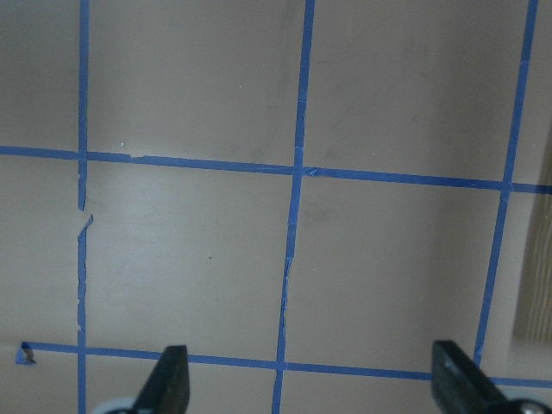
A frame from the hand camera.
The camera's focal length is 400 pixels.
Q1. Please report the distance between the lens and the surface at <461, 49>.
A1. Roughly 16.8 inches.

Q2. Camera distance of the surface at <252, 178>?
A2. Roughly 17.8 inches.

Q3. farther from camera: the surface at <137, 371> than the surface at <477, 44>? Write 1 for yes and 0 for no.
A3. 1

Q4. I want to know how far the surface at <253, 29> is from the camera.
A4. Roughly 16.8 inches.

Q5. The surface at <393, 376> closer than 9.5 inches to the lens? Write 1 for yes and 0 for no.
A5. 0

